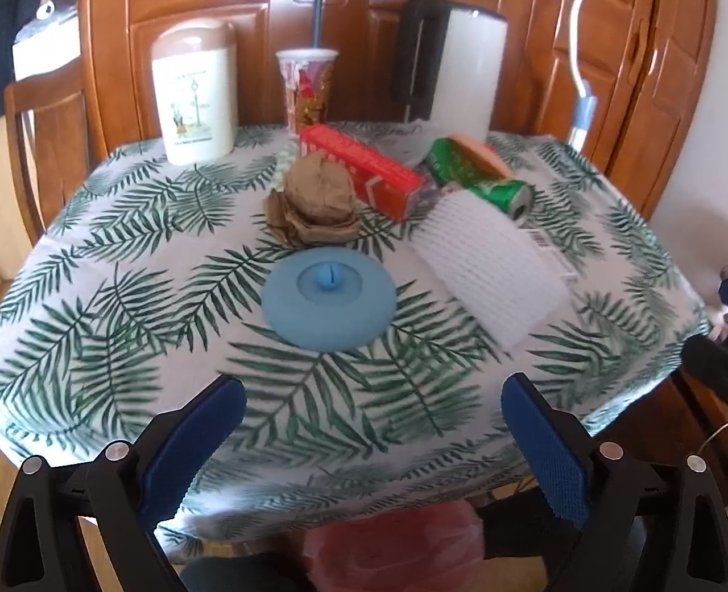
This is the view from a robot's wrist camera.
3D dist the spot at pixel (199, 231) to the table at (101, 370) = 16 cm
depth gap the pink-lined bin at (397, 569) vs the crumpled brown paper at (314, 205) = 36 cm
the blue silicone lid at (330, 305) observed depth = 23 cm
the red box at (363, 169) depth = 31 cm
